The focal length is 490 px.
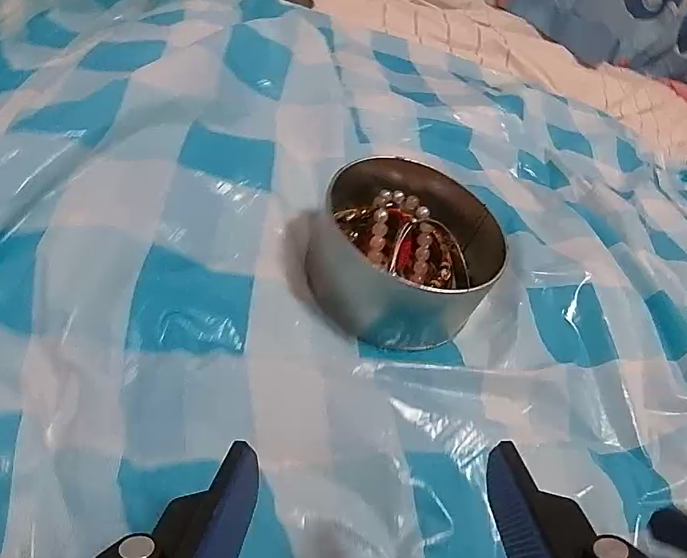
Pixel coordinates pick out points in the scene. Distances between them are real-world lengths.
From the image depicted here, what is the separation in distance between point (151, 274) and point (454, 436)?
15.4cm

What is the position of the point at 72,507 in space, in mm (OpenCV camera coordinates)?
(-89, 71, 130)

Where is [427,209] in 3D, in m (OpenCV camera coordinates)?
(0.049, -0.041, 0.287)

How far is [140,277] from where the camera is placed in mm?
211

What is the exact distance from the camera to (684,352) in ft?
0.951

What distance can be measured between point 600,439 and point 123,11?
56.3 centimetres

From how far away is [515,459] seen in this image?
10.3 centimetres

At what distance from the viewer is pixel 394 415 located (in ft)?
0.653

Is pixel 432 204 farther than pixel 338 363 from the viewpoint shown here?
Yes

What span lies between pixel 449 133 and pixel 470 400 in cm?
28.7

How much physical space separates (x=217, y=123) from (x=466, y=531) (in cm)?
26.2

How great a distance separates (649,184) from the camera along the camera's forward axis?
0.495m

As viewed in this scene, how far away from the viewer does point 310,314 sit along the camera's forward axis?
0.796 feet

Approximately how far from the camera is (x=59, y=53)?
0.348 meters

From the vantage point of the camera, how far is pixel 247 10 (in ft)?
1.330

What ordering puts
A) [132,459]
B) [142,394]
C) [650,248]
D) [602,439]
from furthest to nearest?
[650,248] > [602,439] > [142,394] > [132,459]

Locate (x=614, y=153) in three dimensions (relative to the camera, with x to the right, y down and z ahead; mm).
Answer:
(350, -173, 563)

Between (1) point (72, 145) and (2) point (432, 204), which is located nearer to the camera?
(1) point (72, 145)

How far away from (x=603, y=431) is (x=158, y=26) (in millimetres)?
437

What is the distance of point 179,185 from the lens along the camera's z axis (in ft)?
0.805

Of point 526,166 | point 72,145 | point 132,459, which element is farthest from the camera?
point 526,166

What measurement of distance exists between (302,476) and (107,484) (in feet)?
0.234

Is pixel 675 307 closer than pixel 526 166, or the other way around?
pixel 675 307
